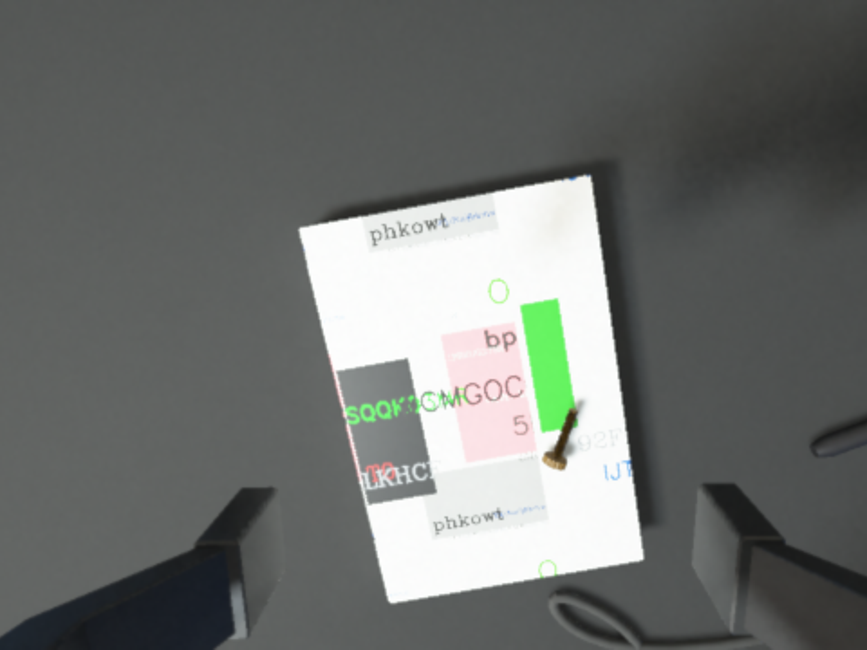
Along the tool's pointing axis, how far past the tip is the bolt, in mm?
120 millimetres.

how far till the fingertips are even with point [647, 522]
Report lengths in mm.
146 millimetres.

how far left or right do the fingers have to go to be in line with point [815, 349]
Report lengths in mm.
Right: 163 millimetres.

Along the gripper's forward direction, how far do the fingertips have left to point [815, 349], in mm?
150 millimetres.

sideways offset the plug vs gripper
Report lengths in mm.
Right: 185 millimetres.

